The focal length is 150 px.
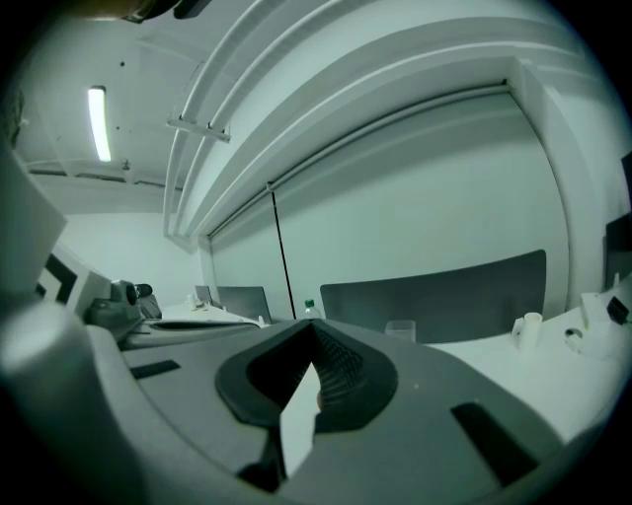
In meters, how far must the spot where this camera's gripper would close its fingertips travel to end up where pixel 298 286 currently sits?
0.998

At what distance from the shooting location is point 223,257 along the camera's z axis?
6.240 feet

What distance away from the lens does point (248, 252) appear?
1.468 meters

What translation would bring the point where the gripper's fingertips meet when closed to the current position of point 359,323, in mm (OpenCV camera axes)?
(175, 227, 398)

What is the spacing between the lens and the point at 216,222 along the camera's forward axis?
5.789 feet

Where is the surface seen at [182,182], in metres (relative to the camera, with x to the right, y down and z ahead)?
(-2.615, -1.280, 2.227)

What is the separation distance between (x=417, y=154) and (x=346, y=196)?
1.412 ft

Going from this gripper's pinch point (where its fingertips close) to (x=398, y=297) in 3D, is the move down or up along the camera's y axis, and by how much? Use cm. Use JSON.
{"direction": "down", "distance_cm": 10.6}

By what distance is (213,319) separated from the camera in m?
1.072

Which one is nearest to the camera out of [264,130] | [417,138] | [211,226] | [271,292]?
[417,138]

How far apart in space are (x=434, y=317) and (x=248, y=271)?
1.562 metres

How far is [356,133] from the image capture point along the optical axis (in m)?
0.700

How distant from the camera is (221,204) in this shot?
1.369 metres

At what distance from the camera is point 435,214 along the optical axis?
54.8cm

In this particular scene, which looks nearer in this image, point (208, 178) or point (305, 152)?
point (305, 152)

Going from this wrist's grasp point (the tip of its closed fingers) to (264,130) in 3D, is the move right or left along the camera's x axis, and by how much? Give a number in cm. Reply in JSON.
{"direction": "left", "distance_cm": 33.4}

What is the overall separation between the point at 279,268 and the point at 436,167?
1202 millimetres

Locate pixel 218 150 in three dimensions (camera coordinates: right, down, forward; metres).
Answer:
(-0.949, -0.965, 1.170)

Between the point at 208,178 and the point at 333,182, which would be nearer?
the point at 333,182

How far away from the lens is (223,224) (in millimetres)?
1777

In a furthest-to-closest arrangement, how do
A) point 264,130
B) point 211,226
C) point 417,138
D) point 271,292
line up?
1. point 211,226
2. point 271,292
3. point 264,130
4. point 417,138

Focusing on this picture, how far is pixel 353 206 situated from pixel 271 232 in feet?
2.400

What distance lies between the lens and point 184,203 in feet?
4.676

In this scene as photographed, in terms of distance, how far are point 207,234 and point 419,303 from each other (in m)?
2.745

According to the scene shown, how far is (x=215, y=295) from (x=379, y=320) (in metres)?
2.523

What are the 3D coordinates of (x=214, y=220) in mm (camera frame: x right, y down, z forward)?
(-1272, -347, 1679)

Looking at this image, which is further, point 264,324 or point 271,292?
point 271,292
